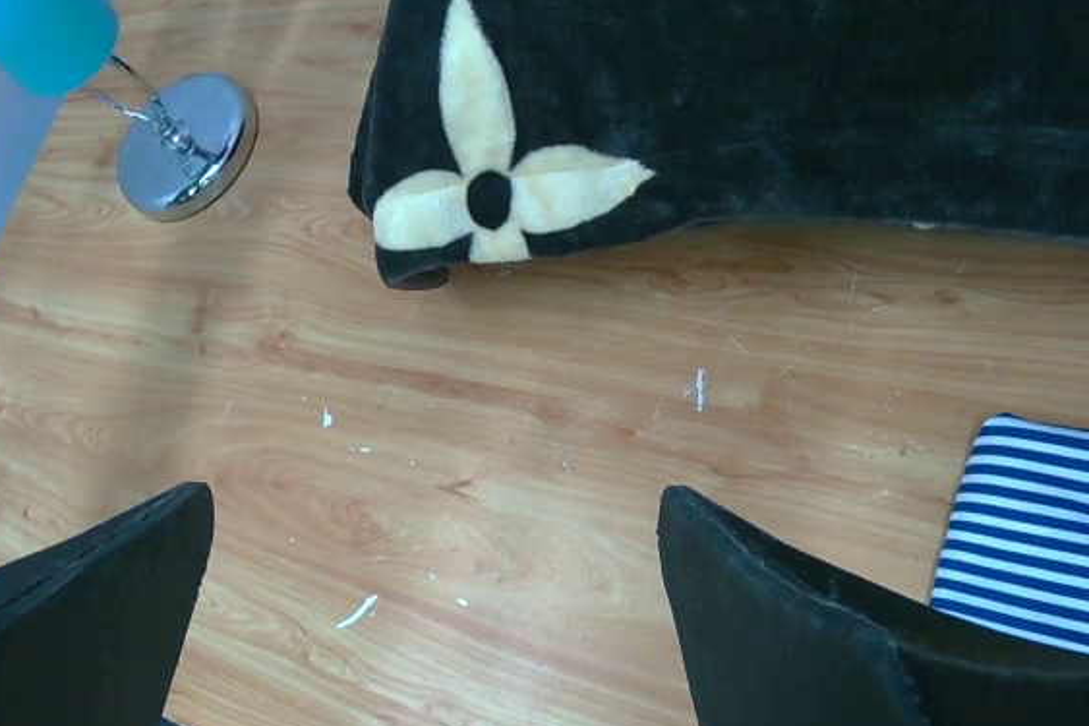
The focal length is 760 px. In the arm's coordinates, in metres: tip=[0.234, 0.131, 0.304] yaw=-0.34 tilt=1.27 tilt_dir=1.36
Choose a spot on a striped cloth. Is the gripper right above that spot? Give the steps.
Striped cloth: at (1014, 562)
Where the gripper would land: (662, 634)
Offset right in the picture ≈ 0.163 m
Offset up in the picture ≈ 0.024 m
Picture right, in the arm's axes = (cos(yaw), sin(yaw)) = (cos(-0.34), sin(-0.34)) = (0.943, -0.333)
Picture up, in the arm's axes = (-sin(yaw), cos(yaw)) = (0.333, 0.943)
Move = offset right × picture right + offset up × picture up = 0.163 × (0.943, -0.333) + 0.024 × (0.333, 0.943) = (0.162, -0.032) m
New position = tip + move = (0.234, 0.131) + (0.162, -0.032) = (0.396, 0.099) m
Length of the move = √(0.162² + (-0.032)²) = 0.165 m
Lined up (within 0.02 m)? 0.165 ≥ 0.02, so no
